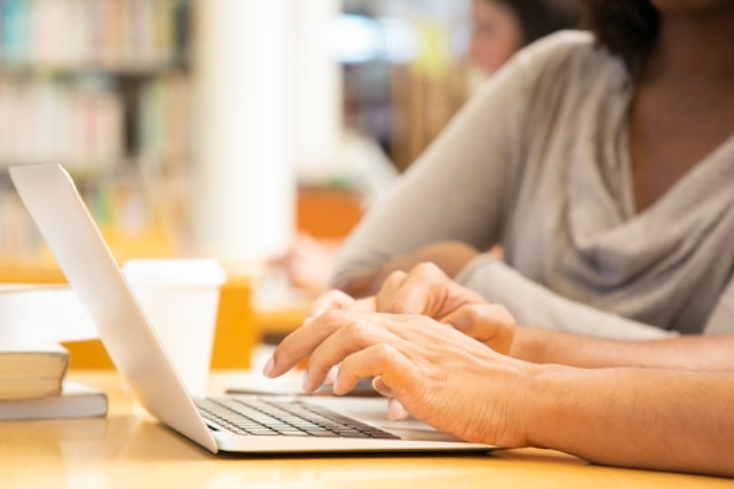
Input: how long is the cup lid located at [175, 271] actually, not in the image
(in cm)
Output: around 8.4 centimeters
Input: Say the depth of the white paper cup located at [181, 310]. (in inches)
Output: around 60.5 inches
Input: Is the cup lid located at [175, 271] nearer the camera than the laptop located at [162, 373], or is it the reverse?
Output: the laptop
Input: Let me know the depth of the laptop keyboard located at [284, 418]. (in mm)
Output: around 1340 millimeters
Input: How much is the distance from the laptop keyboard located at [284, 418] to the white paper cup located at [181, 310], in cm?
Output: around 22.7 centimeters
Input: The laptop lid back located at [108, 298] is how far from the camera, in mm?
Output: around 1293 millimeters
